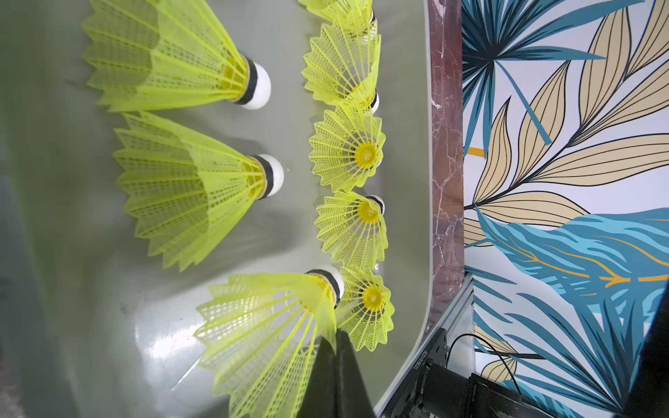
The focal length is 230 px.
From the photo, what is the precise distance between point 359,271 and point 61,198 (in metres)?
0.191

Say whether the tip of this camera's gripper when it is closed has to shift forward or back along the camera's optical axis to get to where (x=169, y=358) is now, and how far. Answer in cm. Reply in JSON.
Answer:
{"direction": "forward", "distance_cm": 3.5}

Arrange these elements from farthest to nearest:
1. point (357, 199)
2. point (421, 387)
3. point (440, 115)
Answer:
point (440, 115) > point (421, 387) > point (357, 199)

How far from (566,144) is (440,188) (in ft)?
0.837

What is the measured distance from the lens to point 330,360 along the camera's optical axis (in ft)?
0.251

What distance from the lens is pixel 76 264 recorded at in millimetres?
101

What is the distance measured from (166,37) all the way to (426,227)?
0.232 metres

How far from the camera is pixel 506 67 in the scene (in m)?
0.479

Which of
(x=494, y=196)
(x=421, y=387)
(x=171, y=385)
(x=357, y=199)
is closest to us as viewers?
(x=171, y=385)

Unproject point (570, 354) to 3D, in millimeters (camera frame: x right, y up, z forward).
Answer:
(498, -289, 491)

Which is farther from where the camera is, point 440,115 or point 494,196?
point 494,196

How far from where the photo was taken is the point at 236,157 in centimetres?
11.3

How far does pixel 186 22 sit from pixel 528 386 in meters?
0.843

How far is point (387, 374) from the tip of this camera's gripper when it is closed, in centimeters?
14.0

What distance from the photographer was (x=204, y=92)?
0.109 metres

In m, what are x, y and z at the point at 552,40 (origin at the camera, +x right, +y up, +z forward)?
(0.401, 0.288, 0.428)

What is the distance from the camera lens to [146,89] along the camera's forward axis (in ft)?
0.285

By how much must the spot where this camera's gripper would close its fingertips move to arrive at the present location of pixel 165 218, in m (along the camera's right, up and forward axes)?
(-0.090, 0.045, 0.029)

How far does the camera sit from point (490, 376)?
2.028ft

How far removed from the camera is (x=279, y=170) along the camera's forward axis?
149 mm

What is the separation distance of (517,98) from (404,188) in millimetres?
419

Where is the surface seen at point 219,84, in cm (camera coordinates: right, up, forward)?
(-5.6, 5.7, 11.4)

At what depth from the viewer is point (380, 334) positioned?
0.654ft

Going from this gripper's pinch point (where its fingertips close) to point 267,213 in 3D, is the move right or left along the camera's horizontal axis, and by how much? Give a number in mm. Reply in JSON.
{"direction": "left", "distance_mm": 49}

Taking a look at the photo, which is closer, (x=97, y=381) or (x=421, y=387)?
(x=97, y=381)

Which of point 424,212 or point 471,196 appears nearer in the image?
point 424,212

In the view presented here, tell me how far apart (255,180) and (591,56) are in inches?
23.56
